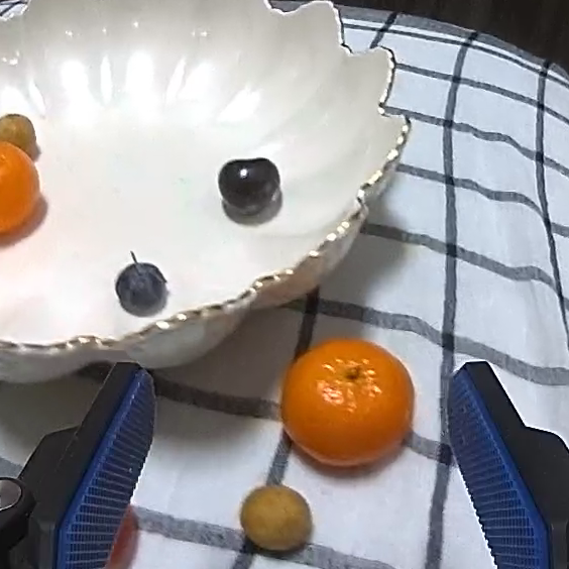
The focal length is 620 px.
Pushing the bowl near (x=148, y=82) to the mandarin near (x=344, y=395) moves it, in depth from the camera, closer
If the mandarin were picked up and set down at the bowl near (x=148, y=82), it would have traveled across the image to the left.
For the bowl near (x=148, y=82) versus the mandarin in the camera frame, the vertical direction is up.
